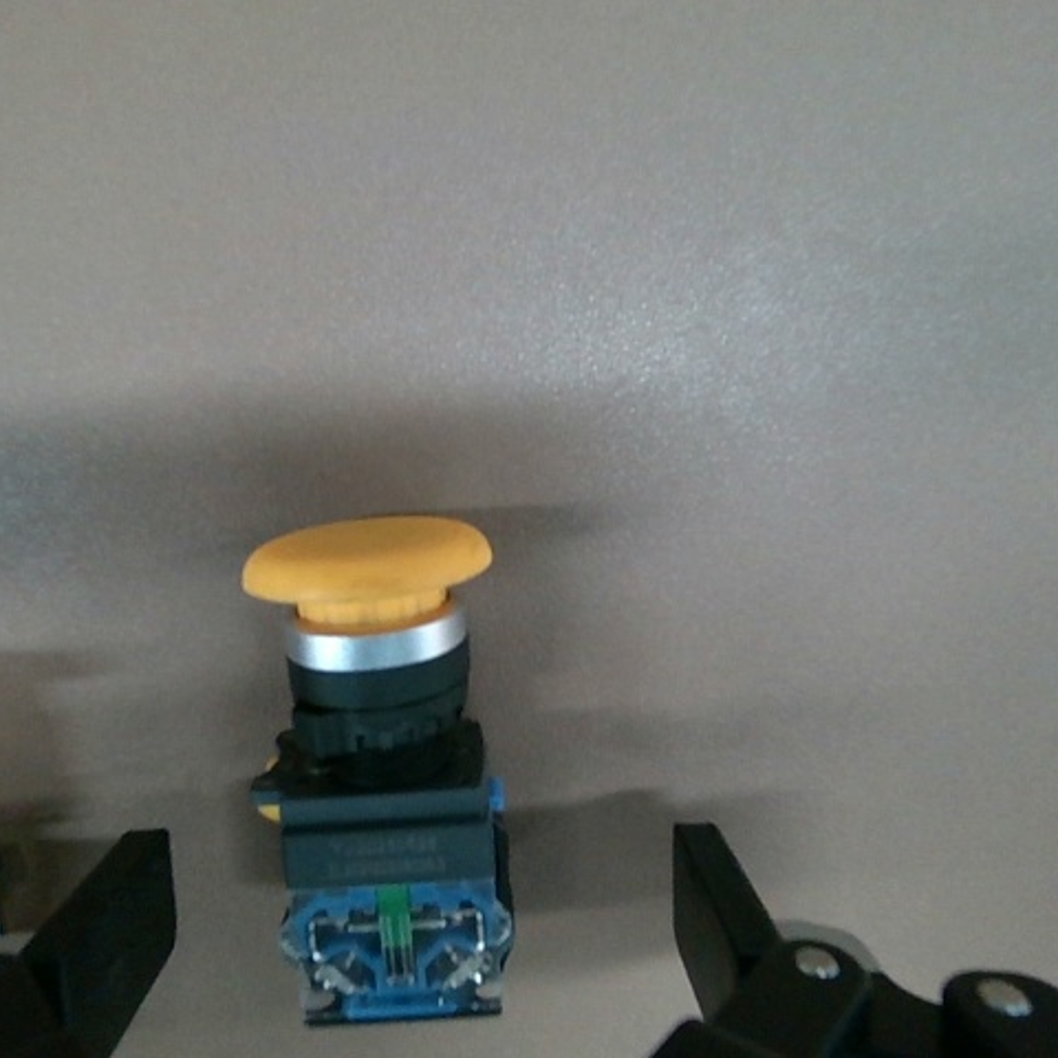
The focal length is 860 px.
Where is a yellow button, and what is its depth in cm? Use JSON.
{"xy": [369, 571], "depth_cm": 13.5}
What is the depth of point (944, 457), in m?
0.16
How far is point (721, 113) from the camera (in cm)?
14.8
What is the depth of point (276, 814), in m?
0.14
